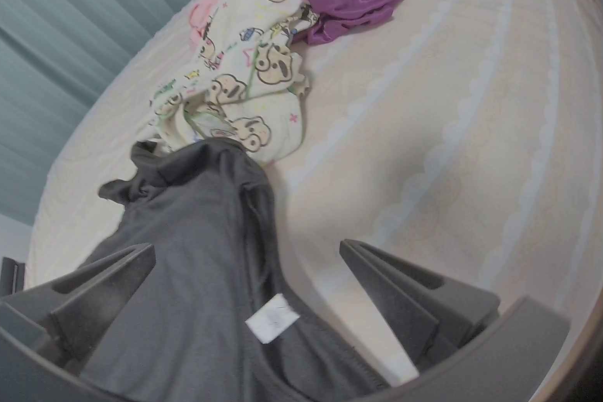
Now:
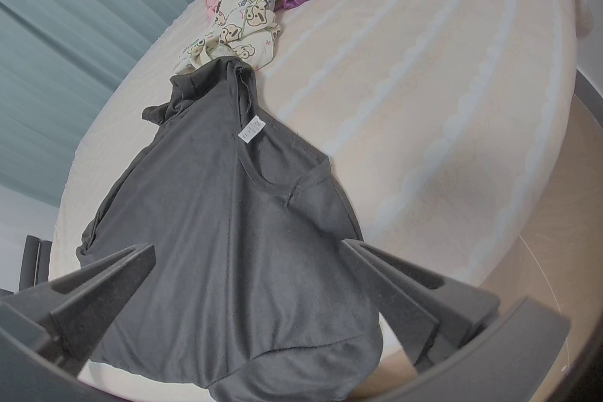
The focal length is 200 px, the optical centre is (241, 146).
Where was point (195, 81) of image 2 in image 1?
[166, 174]
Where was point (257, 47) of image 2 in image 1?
[274, 127]
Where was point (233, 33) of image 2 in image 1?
[231, 92]
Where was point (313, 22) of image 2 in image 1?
[366, 82]
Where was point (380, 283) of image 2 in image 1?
on the gripper
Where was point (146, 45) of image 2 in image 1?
[125, 58]
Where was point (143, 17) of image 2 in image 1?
[123, 26]
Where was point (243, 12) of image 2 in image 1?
[249, 55]
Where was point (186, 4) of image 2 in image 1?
[171, 12]
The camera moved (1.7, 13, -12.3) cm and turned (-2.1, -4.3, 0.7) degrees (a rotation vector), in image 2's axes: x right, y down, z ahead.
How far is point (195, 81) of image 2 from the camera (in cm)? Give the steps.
Match in image 1: (166, 174)
Lens distortion: small
With the camera's turn undone = (166, 174) rotated by (2.1, 4.3, -0.7) degrees = (183, 167)
Disparity in y = 167 - 81 = 86 px
Pixels from centre = 167 - 146 = 21 px
Depth = (focal length * move down - pixels from centre * move ahead) / disparity = (200 * 13 - 21 * (-12.3)) / 86 = (2600 - (-258.3)) / 86 = 2858.3 / 86 = 33.2 cm
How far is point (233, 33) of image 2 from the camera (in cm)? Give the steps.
Match in image 1: (231, 92)
Lens distortion: too large to triangulate
Depth by eye ~ 30.7 cm
